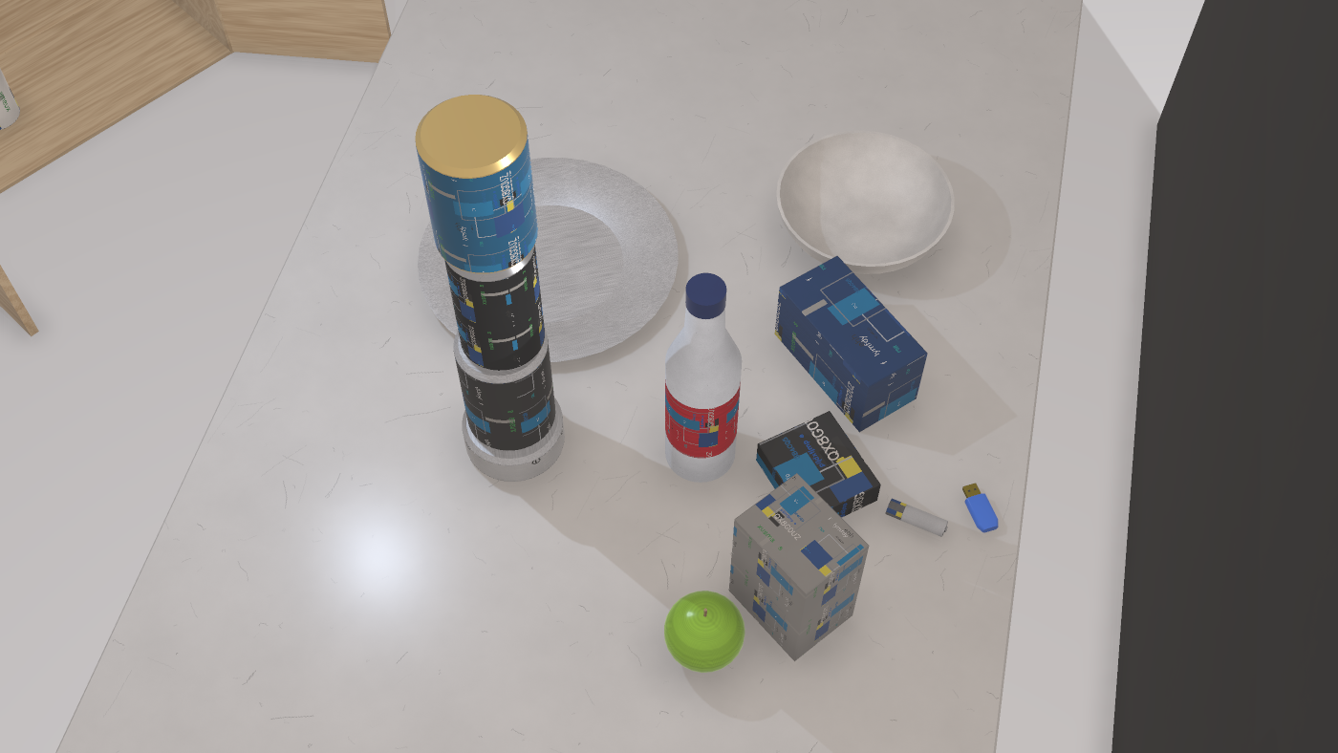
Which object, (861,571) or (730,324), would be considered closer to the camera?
(861,571)

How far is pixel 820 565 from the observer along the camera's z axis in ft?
3.677

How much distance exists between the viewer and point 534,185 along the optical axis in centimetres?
146.9

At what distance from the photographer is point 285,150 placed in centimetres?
256.9

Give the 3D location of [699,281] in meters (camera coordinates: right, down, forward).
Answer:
(0.022, -0.070, 1.128)

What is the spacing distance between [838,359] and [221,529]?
533mm

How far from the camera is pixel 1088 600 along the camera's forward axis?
6.933ft

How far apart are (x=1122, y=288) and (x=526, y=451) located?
4.665 feet

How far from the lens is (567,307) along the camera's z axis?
4.582ft

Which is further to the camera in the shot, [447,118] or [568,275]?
[568,275]

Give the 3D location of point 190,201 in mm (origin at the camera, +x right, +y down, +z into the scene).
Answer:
(-780, -286, 2507)

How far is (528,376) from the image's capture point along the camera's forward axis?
1.192 meters

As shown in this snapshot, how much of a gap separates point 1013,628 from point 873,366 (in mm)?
932

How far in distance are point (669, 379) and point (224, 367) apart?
1.312m

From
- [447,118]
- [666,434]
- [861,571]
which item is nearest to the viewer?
[447,118]

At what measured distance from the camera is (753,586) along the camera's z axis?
1.190 meters

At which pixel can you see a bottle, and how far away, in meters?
(702,386), 1.181 meters

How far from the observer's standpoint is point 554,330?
1378 millimetres
